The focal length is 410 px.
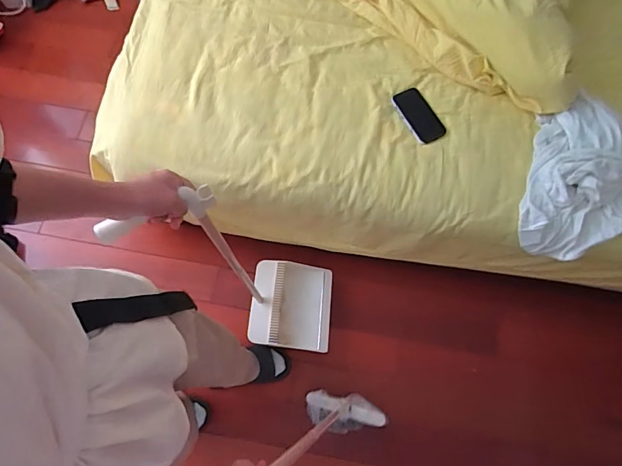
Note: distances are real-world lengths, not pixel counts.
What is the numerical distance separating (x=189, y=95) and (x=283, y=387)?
2.827ft

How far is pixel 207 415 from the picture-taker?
3.931ft

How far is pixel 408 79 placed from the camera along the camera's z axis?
1.065 metres

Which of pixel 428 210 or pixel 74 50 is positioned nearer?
pixel 428 210

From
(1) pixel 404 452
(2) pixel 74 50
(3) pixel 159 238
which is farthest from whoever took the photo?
(2) pixel 74 50

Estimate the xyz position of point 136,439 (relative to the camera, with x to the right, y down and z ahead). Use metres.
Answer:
(-0.164, 0.195, 0.390)

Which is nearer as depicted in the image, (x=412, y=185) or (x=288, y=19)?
(x=412, y=185)

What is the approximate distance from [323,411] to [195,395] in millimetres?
382

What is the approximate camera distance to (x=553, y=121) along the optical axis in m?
1.029

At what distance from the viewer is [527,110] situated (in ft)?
3.404

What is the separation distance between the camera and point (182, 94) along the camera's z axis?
39.64 inches

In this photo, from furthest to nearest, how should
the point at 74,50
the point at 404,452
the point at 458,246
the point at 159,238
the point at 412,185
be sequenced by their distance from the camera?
1. the point at 74,50
2. the point at 159,238
3. the point at 404,452
4. the point at 458,246
5. the point at 412,185

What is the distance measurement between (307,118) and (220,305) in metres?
0.668

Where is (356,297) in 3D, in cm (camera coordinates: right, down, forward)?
(14.0, 20.0, 127.6)

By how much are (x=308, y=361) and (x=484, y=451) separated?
0.583 metres

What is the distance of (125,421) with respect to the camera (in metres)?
0.387

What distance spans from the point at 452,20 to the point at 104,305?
3.400 feet

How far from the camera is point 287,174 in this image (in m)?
0.964

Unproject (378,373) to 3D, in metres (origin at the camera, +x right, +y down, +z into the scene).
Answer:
(0.206, 0.431, 1.269)

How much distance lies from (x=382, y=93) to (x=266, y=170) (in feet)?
1.193

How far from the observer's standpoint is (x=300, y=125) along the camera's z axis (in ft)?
3.317

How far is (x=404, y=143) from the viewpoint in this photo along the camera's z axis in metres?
1.002

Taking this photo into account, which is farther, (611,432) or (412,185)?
(611,432)
